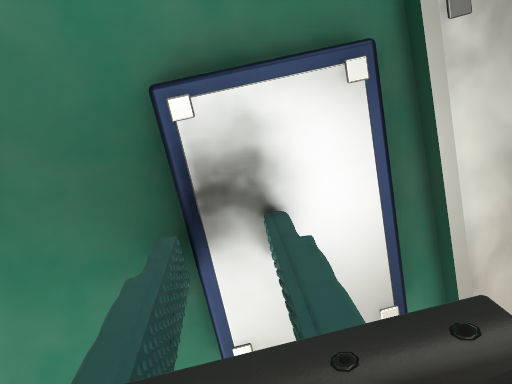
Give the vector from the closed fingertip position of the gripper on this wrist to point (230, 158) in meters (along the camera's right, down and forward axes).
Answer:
(0.003, -0.041, -0.012)

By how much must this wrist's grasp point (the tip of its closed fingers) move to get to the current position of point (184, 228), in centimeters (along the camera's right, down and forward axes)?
(-2.3, -0.8, 1.6)

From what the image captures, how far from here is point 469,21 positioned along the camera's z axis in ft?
0.62

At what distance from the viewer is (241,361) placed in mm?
70

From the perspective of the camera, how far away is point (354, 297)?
0.20m

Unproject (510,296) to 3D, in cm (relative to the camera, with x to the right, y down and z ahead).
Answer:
(15.1, 6.2, 23.0)

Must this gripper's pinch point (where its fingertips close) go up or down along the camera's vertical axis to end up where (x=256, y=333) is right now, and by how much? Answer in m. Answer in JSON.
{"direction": "down", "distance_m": 0.044}

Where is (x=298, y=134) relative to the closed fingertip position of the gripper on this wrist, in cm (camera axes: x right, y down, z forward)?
(3.3, -5.2, -1.1)

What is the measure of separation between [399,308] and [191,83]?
0.499ft

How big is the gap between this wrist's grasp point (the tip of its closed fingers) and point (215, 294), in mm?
24

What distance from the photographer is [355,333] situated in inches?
2.77

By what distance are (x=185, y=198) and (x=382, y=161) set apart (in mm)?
93

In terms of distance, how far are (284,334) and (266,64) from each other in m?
0.13

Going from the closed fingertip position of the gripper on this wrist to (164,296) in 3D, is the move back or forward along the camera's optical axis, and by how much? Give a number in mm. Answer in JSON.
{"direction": "back", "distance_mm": 50}

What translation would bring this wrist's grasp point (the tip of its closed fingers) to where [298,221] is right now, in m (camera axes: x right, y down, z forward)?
(0.034, -0.013, -0.002)

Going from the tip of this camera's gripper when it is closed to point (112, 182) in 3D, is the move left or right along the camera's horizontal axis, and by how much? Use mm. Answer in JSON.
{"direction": "left", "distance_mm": 56}

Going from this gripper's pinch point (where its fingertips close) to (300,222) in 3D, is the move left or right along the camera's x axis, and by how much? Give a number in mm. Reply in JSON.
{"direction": "right", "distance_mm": 35}

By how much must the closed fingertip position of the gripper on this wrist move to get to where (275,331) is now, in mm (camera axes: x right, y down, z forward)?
(24, 44, 11)

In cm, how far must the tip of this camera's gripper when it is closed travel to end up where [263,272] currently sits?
2.2

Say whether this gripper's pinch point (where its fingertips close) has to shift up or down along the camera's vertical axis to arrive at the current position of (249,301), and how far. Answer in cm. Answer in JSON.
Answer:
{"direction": "down", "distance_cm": 2.7}
